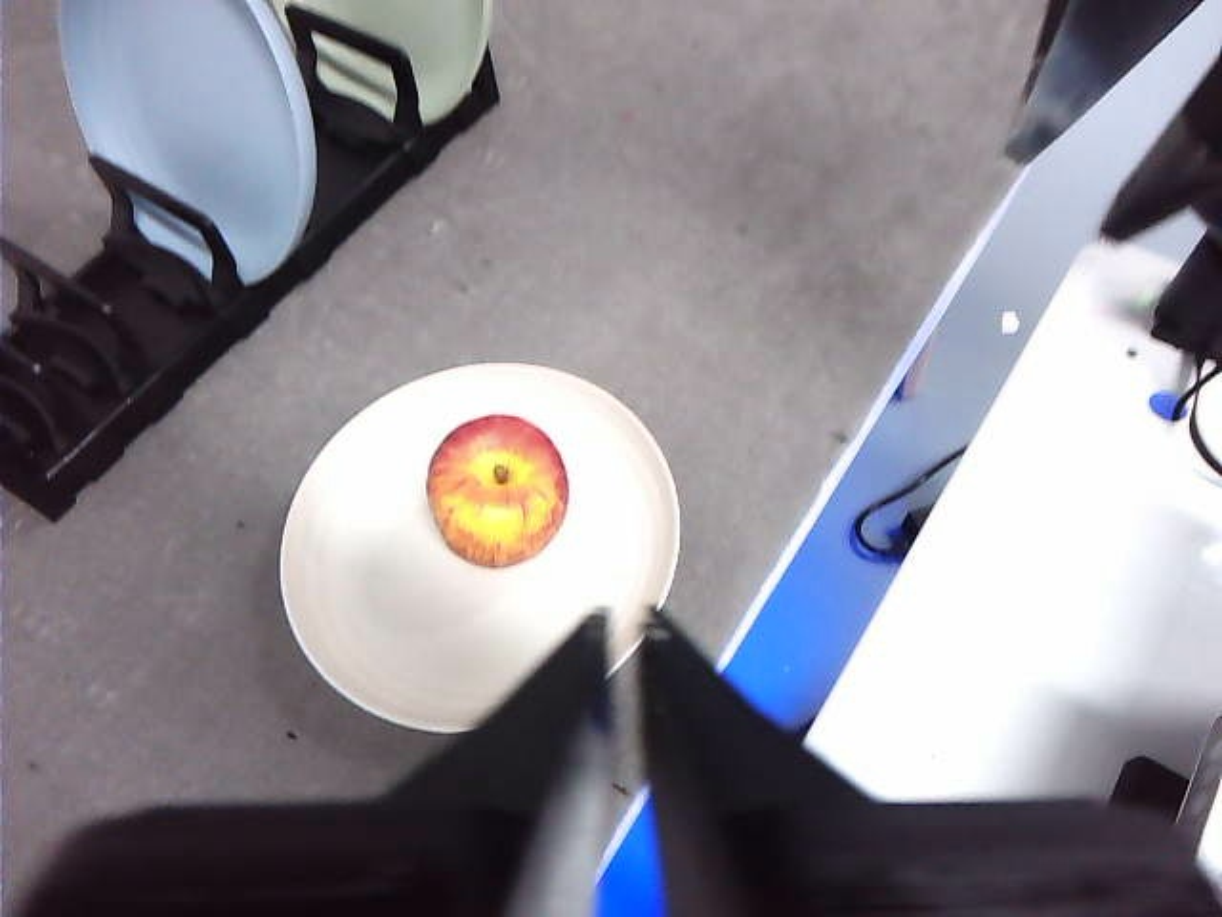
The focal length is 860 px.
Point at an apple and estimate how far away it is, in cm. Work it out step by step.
Position in the image: (499, 478)
Edge pixels: (470, 420), (526, 559)
Span in pixels = √((526 - 470)² + (559 - 420)²) = 150 px
Real span ≈ 7.7 cm
Depth = focal length · real span / span in pixels = 860 · 7.7 / 150 = 44.1 cm
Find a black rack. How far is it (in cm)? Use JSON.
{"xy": [104, 344], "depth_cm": 51.2}
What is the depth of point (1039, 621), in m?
0.426
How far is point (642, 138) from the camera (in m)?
0.607
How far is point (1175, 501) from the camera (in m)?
0.451
